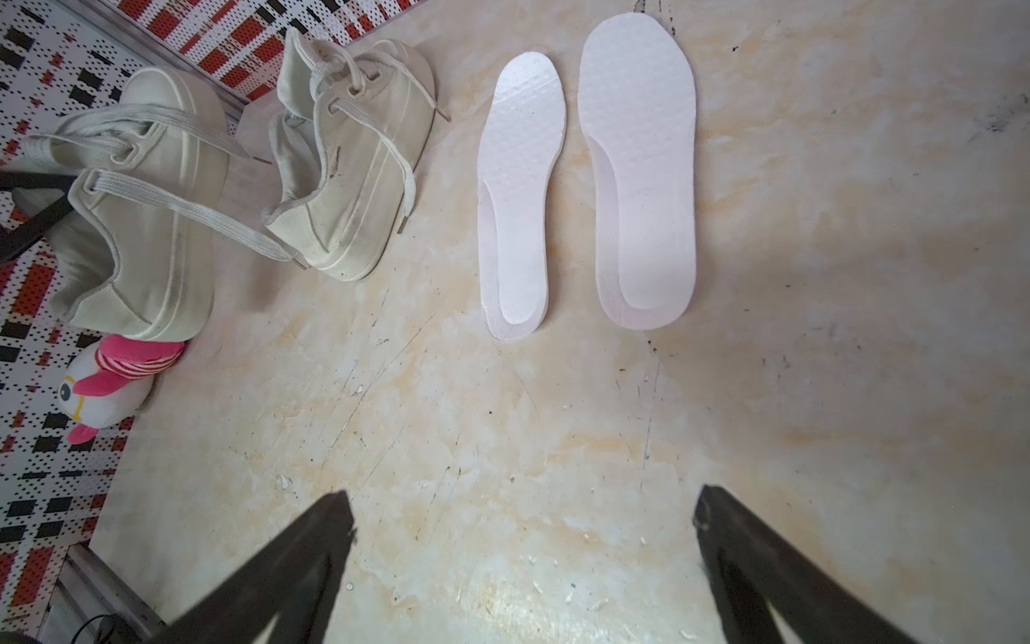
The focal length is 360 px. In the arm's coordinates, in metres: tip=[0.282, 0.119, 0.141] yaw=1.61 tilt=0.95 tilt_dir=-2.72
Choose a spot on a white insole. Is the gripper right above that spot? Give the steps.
White insole: pixel (638, 99)
Spot straight below the gripper: (629, 498)
Error right in the picture ≈ 0.038 m
Error up in the picture ≈ 0.250 m
Picture right, in the arm's axes = (cos(yaw), sin(yaw)) = (cos(1.61), sin(1.61)) = (-0.039, 0.999)
Picture up, in the arm's axes = (-sin(yaw), cos(yaw)) = (-0.999, -0.039)
Move = error right × picture right + error up × picture up = 0.038 × (-0.039, 0.999) + 0.250 × (-0.999, -0.039) = (-0.251, 0.028) m
Goal = tip + move = (0.282, 0.119) + (-0.251, 0.028) = (0.031, 0.147) m
Distance to move = √((-0.251)² + 0.028²) = 0.253 m
Lined up (within 0.02 m)? 0.253 ≥ 0.02, so no
